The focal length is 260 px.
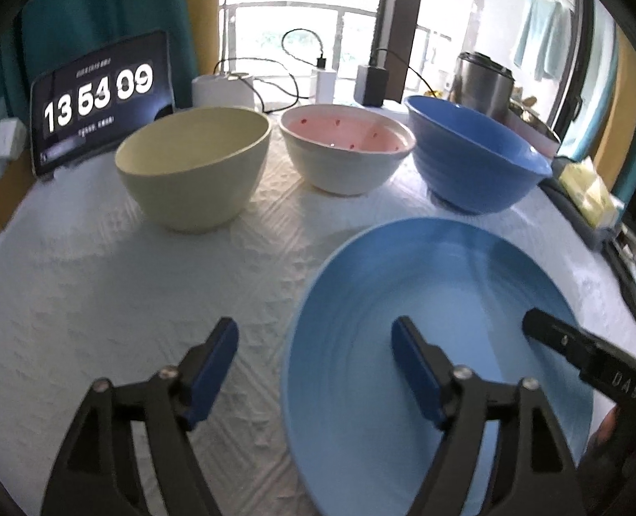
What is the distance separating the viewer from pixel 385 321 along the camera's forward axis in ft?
0.425

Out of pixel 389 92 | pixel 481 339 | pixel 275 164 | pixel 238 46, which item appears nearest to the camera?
pixel 481 339

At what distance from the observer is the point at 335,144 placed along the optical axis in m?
0.252

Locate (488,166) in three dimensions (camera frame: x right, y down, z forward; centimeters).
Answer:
(12.9, -6.9, 15.3)

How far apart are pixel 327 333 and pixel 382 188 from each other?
0.563 ft

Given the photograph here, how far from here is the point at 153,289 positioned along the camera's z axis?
139mm

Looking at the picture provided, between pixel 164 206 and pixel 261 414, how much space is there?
130 mm

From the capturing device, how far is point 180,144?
18.8 centimetres

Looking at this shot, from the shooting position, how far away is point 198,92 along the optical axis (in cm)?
27.1

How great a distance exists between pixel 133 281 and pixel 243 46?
191.2cm

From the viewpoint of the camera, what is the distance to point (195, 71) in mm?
288

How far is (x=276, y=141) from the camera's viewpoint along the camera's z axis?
283 millimetres

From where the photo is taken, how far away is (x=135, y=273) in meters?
0.144

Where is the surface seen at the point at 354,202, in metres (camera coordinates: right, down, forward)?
(0.032, -0.048, 0.217)

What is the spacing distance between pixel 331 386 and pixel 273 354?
40 mm

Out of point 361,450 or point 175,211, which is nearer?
point 361,450

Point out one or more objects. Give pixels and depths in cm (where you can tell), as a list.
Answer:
- dark blue bowl (477, 155): 15.2 cm
- tablet clock (101, 101)
- light blue plate (431, 305): 14.1 cm
- cream bowl (197, 167): 11.7 cm

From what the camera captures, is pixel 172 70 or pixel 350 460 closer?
pixel 350 460
